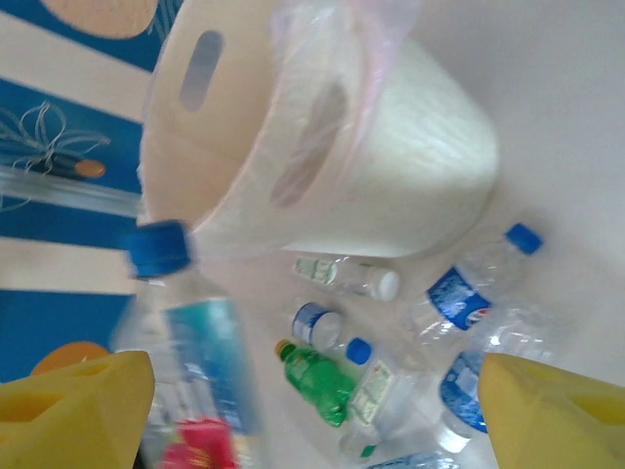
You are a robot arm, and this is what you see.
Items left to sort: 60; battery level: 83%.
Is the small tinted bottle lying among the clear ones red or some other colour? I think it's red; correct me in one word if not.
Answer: Green
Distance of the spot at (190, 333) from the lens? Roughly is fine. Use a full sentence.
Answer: The distance from the camera to the spot at (190, 333) is 7 in.
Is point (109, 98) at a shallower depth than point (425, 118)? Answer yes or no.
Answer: no
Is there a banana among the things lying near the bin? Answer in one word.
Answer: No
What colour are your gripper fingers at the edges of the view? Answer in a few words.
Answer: They are yellow.
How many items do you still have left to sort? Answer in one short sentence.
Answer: I have 60 items left to sort.
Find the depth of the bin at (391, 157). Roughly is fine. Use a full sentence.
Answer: Relative to the camera, the bin at (391, 157) sits at a depth of 11 in.
